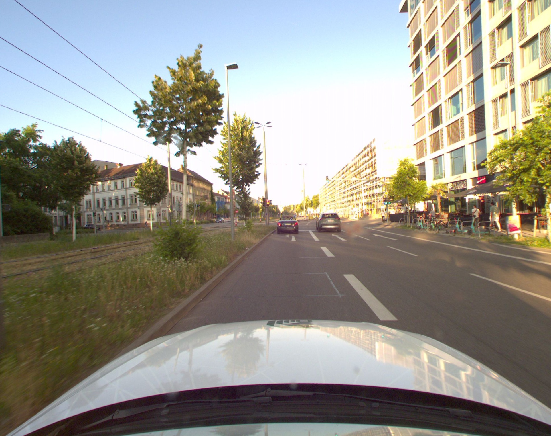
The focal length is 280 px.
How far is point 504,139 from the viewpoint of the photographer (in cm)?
1233

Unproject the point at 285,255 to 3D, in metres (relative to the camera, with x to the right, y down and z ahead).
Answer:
(0.38, 1.38, 10.34)

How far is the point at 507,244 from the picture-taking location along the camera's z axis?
1244cm

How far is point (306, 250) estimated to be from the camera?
11.8m

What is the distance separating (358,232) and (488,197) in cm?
1454

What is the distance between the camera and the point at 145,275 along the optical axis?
626 cm

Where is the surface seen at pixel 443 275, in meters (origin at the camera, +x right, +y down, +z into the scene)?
(4.05, 1.37, 6.55)

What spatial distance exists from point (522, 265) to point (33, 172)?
199ft

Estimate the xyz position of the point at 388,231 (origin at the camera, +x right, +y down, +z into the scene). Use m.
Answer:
(9.52, 1.08, 23.04)

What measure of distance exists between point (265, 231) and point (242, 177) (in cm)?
554

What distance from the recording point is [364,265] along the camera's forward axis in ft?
26.1

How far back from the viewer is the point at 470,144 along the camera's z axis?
29.1m

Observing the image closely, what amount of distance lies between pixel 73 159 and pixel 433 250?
20.9m

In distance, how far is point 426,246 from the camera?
12.4 metres

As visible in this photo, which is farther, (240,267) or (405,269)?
(240,267)

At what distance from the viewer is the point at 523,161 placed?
11758 millimetres

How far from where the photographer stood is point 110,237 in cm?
1901

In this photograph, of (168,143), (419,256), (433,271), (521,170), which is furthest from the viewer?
(521,170)

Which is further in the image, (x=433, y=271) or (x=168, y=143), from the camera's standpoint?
(x=168, y=143)

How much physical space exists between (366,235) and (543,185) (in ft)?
31.1

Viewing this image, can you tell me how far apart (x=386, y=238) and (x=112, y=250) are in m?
14.8

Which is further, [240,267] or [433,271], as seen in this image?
[240,267]

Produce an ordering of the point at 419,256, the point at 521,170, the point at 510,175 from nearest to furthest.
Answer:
1. the point at 419,256
2. the point at 521,170
3. the point at 510,175
